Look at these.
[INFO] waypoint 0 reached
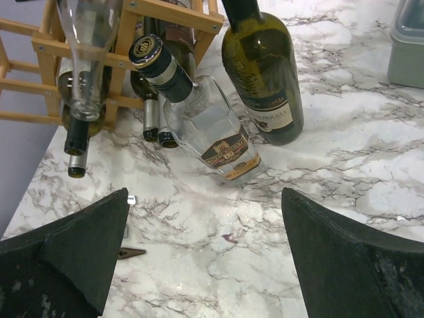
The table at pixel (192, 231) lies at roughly forty-three centimetres from the camera.
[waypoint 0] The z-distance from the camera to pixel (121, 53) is thirty-eight centimetres.
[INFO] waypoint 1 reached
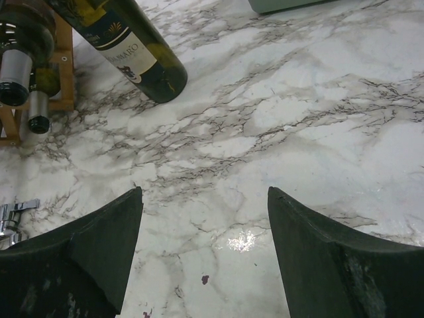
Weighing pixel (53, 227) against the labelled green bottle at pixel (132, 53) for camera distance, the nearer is the labelled green bottle at pixel (132, 53).
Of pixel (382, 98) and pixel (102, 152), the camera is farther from pixel (102, 152).
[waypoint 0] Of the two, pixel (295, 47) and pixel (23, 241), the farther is pixel (295, 47).
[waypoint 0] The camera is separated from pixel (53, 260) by eight centimetres.
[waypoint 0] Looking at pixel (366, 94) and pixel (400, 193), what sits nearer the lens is pixel (400, 193).
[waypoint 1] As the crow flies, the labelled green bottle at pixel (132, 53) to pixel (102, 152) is eighteen centimetres.
